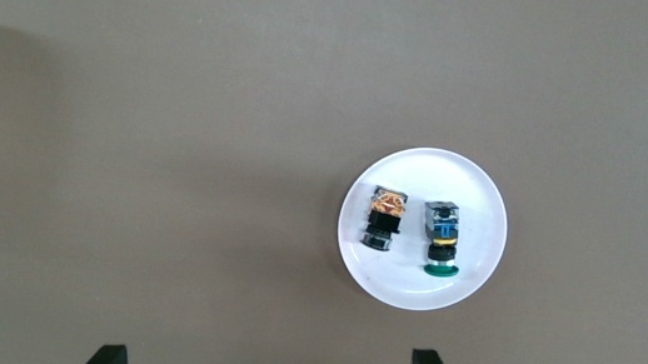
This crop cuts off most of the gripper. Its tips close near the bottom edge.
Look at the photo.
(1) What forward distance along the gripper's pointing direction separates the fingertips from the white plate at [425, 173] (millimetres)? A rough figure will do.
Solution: 379 millimeters from the fingertips.
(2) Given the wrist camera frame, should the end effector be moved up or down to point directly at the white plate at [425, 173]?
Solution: Shift up, then it points at the white plate at [425, 173].
